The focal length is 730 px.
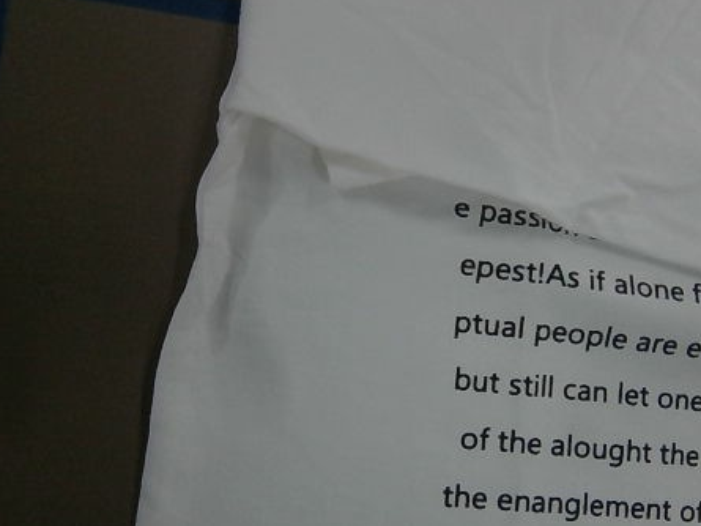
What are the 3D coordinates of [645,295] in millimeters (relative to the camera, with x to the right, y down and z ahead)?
(116, 13, 282)

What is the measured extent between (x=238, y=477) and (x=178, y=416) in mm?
30

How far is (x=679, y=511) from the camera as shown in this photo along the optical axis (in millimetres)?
271

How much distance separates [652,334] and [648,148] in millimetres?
75

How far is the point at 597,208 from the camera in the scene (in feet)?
0.935

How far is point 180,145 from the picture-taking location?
0.276 metres

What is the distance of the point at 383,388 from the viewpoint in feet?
0.873

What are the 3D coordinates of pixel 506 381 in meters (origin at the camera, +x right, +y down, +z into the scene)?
(0.059, 0.045, 0.271)

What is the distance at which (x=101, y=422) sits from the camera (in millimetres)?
260

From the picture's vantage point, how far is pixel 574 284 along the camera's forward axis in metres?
0.280

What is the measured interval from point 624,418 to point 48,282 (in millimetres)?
219

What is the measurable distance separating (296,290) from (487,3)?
0.137 m

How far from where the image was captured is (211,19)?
0.932ft

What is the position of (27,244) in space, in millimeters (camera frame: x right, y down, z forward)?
(-113, -6, 268)

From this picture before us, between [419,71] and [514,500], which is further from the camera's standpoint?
[419,71]

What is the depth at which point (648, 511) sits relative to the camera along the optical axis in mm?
270

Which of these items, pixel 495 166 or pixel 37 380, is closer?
pixel 37 380

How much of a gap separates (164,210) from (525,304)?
0.454ft

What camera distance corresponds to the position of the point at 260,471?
0.258 meters

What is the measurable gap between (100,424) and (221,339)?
0.051 metres
